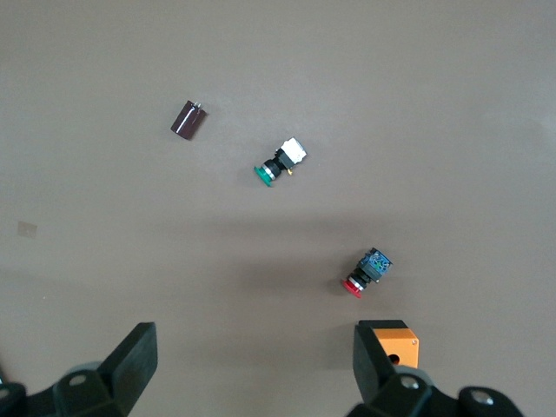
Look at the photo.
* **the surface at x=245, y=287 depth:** 21.8 inches
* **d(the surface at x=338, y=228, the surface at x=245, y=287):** 7.1 inches
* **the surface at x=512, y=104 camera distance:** 20.3 inches
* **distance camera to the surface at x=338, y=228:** 21.3 inches
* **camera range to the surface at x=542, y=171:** 20.9 inches
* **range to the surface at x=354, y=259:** 21.6 inches
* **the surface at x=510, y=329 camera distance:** 22.3 inches
